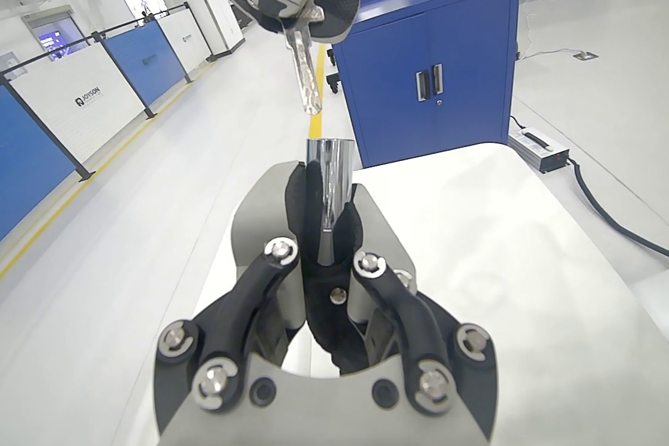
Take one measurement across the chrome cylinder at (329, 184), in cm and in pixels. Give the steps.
Real span ≈ 4.8 cm
Edge pixels: (326, 265), (331, 138)
Span in pixels = √((331 - 326)² + (265 - 138)²) = 127 px
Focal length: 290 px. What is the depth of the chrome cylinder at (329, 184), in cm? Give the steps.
Depth = focal length · real span / span in pixels = 290 · 4.8 / 127 = 11.0 cm
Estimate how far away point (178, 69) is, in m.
4.597
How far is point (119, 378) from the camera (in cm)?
107.9
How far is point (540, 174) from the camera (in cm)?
124.5
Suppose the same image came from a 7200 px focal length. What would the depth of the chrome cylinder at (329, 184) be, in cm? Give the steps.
Depth = focal length · real span / span in pixels = 7200 · 4.8 / 127 = 272.1 cm
